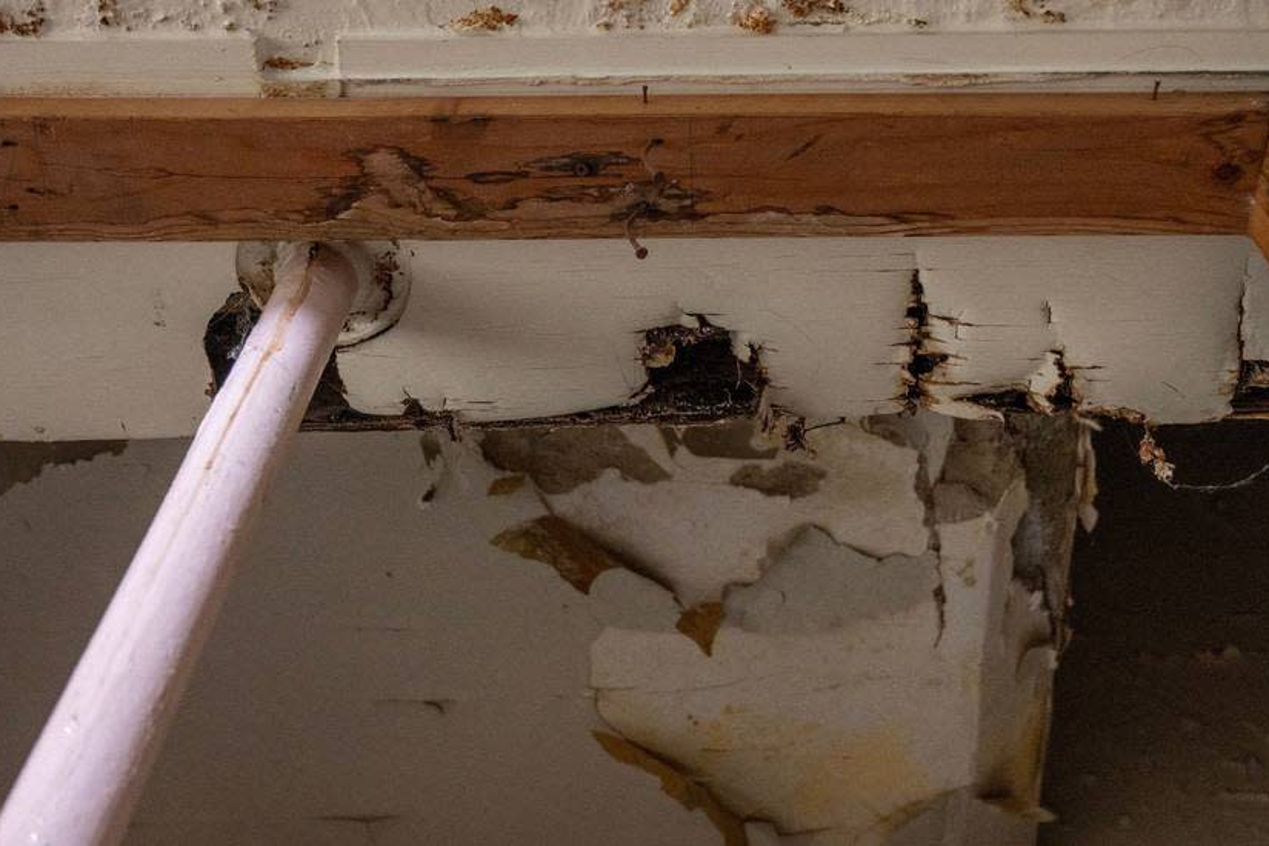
Q1. What's nearer the camera in this picture, the white pipe flange near column 363, row 299 or the white plastic pipe near column 176, row 572?
A1. the white plastic pipe

Q2. Which one is less deep in the scene, the spot at column 289, row 325 or the spot at column 5, row 612?
A2. the spot at column 289, row 325

Q3. If I'm looking through this camera, how far away is the white trim board near column 831, row 63?
A3. 68.3 cm

Q4. Depth of the spot at column 326, row 189 from the viewer?
A4. 67.7 cm

Q5. Next, the distance between the white plastic pipe near column 176, row 572 and the white trim board near column 831, row 63.
A5. 32.2 cm

